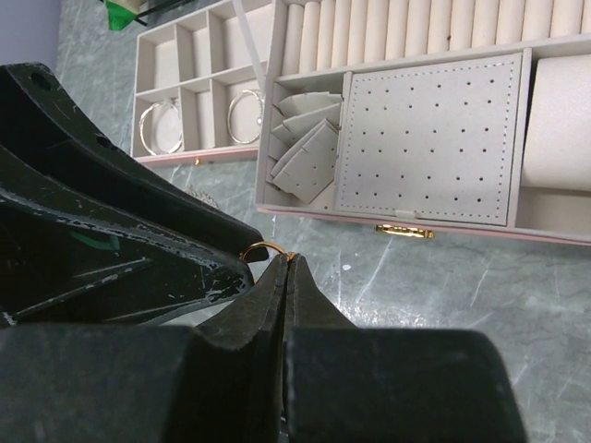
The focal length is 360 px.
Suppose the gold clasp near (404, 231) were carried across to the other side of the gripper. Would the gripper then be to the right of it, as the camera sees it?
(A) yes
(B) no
(A)
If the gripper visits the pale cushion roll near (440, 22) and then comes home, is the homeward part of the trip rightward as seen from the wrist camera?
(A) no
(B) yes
(A)
